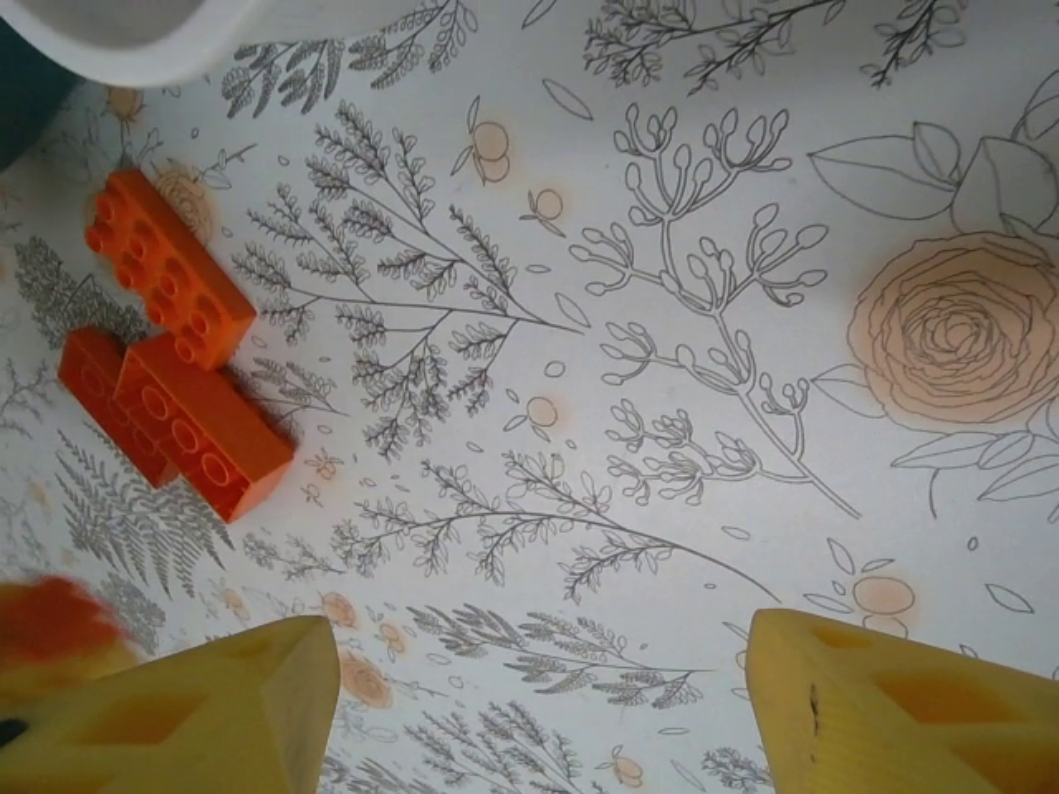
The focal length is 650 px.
the orange lego brick at pixel (159,260) estimated length:
2.5 inches
